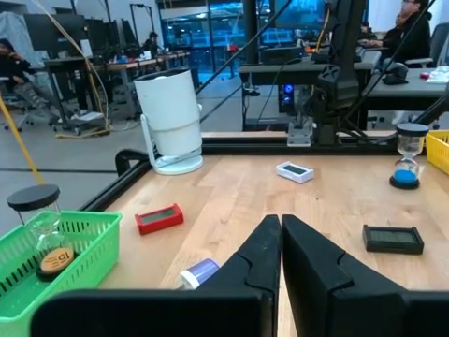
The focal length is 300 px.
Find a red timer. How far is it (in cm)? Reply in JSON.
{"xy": [156, 220], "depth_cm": 41.9}
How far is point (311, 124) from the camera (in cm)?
70.7
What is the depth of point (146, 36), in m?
4.191
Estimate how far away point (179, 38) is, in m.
4.226
